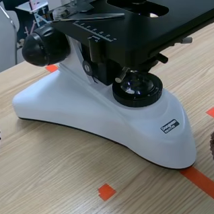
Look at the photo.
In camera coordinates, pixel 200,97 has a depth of 46 centimetres.
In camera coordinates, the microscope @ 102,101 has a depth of 37 centimetres.
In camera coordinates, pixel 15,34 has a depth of 140 centimetres.
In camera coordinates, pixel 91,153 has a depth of 38 centimetres.
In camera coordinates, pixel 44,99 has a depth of 41 centimetres.
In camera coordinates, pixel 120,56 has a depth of 23 centimetres.
